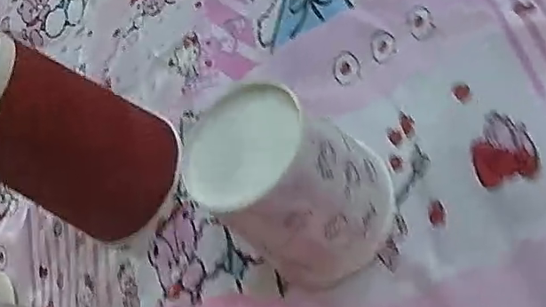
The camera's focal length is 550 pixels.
(1) To switch this shot from landscape to portrait, suppose you rotate it a quarter turn to the left, counterclockwise. Would the red ribbed paper cup at (47, 130) then sit above or below the white printed cup at (279, 175)?
A: above
B: below
Solution: B
(2) In pixel coordinates, is x of the red ribbed paper cup at (47, 130) minus x of the white printed cup at (279, 175) positive or negative?
A: positive
B: negative
Solution: B
